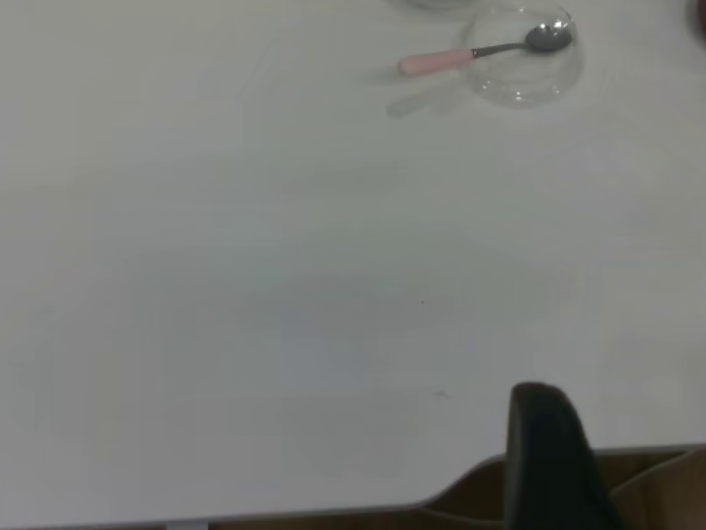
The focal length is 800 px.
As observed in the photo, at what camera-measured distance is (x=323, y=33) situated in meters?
0.58

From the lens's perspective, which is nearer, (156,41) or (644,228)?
(644,228)

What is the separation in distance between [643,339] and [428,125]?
19.7 centimetres

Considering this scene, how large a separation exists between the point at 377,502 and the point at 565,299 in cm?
16.7

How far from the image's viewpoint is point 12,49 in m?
0.58

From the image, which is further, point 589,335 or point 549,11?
point 549,11

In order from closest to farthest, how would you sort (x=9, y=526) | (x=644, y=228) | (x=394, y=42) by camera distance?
(x=9, y=526)
(x=644, y=228)
(x=394, y=42)

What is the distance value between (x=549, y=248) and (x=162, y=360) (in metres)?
0.25

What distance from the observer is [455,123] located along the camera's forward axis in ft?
1.79

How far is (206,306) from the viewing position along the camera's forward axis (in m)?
0.50

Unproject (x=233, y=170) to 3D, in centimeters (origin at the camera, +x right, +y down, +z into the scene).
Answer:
(-7.9, -6.3, 53.7)

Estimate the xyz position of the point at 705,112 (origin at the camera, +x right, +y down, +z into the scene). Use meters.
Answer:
(0.239, -0.103, 0.545)

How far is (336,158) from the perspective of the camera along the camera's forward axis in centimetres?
53.9

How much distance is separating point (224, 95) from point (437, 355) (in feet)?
0.77

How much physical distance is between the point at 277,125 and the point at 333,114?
0.130ft

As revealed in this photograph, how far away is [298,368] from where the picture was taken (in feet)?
1.58

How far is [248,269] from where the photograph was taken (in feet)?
1.67

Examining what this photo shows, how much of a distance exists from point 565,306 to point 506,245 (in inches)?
2.08

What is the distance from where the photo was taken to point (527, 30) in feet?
1.88

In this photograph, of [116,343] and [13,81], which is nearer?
[116,343]

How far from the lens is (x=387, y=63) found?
0.57 m

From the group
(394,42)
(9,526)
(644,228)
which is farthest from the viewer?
(394,42)

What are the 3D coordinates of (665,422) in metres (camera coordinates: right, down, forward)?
(0.179, 0.090, 0.462)
